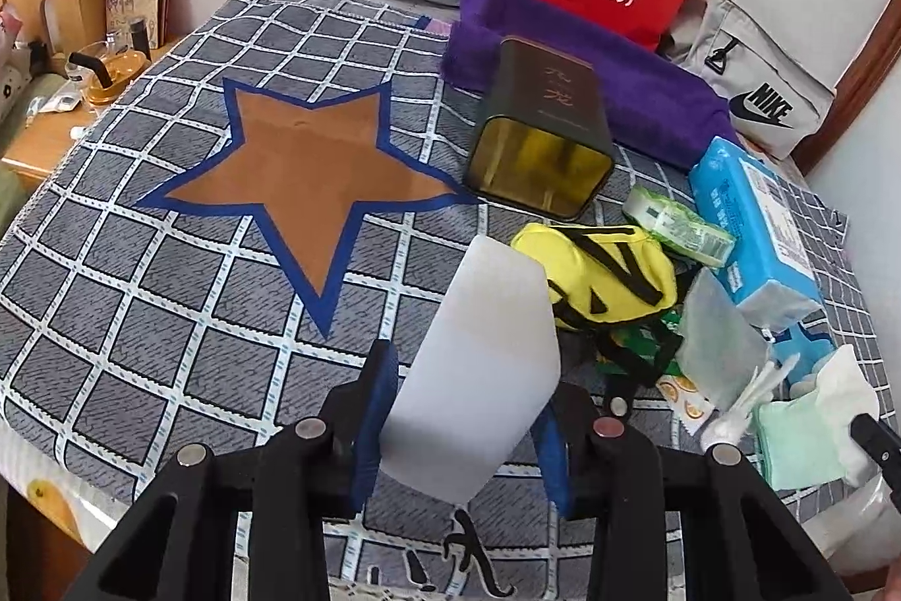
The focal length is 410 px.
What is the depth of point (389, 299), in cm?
19.4
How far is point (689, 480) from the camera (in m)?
0.061
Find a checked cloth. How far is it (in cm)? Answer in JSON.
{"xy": [134, 292], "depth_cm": 15.0}
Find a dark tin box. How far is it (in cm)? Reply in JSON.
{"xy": [543, 134], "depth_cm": 21.2}
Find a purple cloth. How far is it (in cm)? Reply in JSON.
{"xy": [652, 101], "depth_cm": 42.2}
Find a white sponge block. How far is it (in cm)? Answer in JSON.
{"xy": [484, 358], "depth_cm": 8.0}
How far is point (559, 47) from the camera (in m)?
0.424
